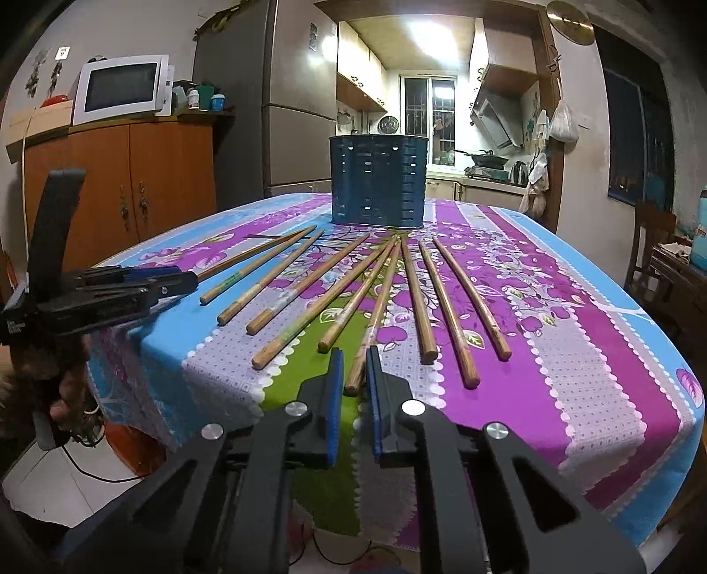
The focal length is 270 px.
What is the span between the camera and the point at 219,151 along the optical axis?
1022 mm

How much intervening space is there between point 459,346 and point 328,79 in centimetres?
153.0

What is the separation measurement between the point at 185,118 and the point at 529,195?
1782mm

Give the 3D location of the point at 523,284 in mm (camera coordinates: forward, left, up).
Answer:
(218, -157, 8)

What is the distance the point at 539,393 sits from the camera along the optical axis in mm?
105

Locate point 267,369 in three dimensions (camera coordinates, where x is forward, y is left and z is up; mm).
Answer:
(129, 44, -39)

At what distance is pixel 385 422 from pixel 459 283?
17.3 centimetres

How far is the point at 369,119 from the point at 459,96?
1.302 meters

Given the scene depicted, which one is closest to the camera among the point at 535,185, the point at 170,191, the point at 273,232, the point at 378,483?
the point at 378,483

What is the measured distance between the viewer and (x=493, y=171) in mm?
1894

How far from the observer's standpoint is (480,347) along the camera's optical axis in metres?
0.143

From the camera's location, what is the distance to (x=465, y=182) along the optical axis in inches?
60.88

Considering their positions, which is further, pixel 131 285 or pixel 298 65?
pixel 298 65

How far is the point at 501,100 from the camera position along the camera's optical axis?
1.624 m

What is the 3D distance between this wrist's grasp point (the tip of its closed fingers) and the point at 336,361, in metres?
0.023

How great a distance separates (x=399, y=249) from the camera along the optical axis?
0.296 m

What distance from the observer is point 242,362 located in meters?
0.132

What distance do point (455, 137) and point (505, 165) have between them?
1399 mm

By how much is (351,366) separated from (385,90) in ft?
12.587

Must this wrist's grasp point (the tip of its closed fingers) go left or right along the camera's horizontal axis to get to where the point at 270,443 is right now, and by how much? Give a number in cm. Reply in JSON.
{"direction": "left", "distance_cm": 2.4}

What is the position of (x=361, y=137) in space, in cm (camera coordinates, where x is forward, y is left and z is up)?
(34.1, -0.9, 21.9)

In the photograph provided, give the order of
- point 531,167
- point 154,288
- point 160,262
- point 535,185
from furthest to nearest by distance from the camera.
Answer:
point 531,167 → point 535,185 → point 160,262 → point 154,288

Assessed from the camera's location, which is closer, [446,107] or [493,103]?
[493,103]

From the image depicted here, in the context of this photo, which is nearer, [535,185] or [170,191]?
[170,191]

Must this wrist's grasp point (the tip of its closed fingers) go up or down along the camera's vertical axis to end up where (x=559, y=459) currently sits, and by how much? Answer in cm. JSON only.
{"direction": "down", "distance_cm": 3.5}

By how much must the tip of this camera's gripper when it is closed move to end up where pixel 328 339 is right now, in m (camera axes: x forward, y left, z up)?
(0.014, 0.015, 0.011)

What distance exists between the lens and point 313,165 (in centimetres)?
120.4
